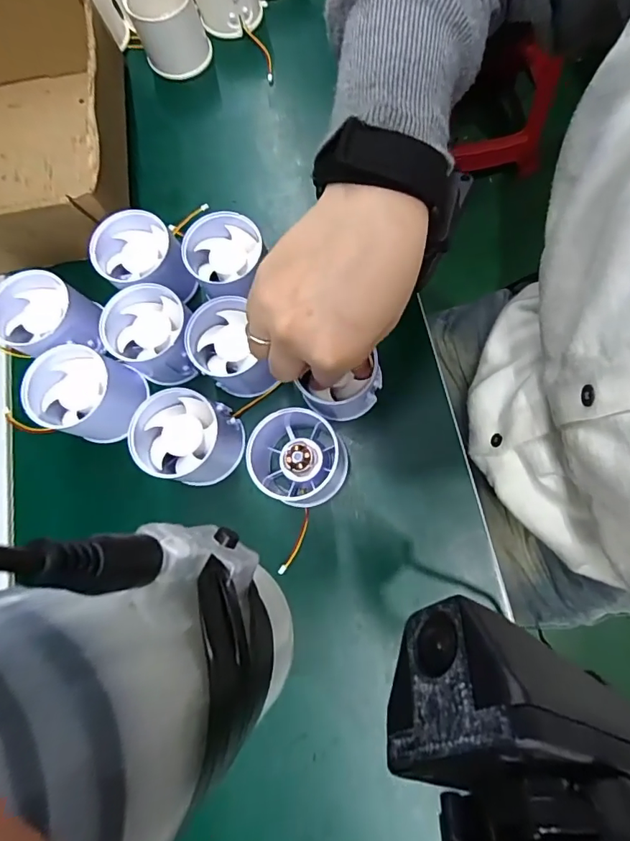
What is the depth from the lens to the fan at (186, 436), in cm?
29.2
